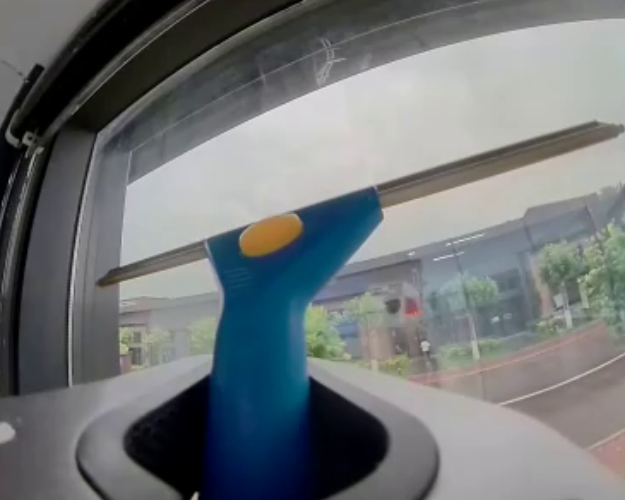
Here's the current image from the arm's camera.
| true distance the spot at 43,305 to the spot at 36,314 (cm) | 1 |
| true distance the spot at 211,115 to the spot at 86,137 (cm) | 20 |
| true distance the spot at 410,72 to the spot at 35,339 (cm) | 39 |
